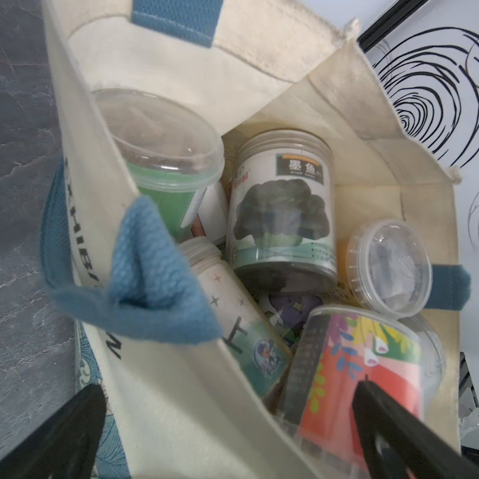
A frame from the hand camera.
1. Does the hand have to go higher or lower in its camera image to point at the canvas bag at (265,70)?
up
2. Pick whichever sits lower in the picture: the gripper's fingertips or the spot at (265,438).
the spot at (265,438)
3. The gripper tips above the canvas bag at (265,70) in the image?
no
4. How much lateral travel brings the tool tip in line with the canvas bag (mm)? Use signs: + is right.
21
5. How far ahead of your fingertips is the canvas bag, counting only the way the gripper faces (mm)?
101
